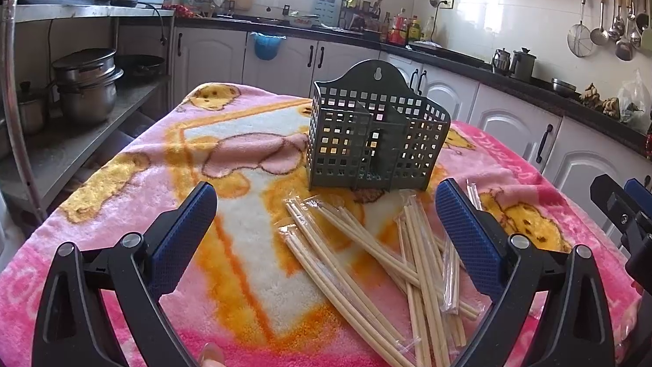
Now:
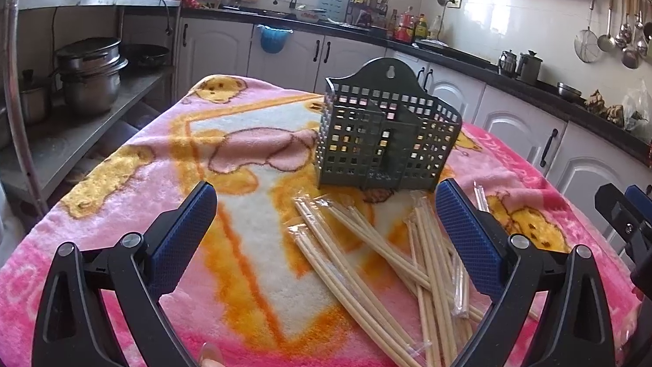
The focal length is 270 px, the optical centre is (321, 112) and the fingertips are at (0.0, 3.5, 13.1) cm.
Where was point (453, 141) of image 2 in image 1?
[442, 139]
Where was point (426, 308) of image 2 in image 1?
[415, 305]
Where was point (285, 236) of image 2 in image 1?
[276, 236]
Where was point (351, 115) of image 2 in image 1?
[339, 118]
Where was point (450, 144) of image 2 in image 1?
[439, 143]
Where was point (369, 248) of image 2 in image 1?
[359, 247]
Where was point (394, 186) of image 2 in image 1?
[385, 186]
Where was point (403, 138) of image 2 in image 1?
[392, 138]
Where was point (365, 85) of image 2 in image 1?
[352, 88]
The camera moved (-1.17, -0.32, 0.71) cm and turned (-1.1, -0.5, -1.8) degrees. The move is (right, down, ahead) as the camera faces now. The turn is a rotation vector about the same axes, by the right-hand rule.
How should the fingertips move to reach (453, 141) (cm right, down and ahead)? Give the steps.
In image 1: (442, 139)
Lens distortion: small
Without the rotation = (442, 139) rotated by (1.1, 0.5, 1.8) degrees = (444, 138)
Parallax in x = 444 − 453 = -9 px, too small to triangulate
Estimated depth ≈ 32.6 cm
Right of the camera ≈ 17.5 cm
Down from the camera ≈ 3.8 cm
Offset = (right, down, depth) − fingertips = (17.5, 3.8, 32.6) − (0.0, 3.5, 13.1) = (17.5, 0.3, 19.5) cm
Between the fingers? no
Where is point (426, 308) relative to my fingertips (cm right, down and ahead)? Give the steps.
In image 1: (415, 305)
Lens distortion: too large to triangulate
Estimated depth ≈ 16.1 cm
Right of the camera ≈ 8.3 cm
Down from the camera ≈ 15.6 cm
Offset = (right, down, depth) − fingertips = (8.3, 15.6, 16.1) − (0.0, 3.5, 13.1) = (8.3, 12.1, 3.0) cm
Between the fingers? no
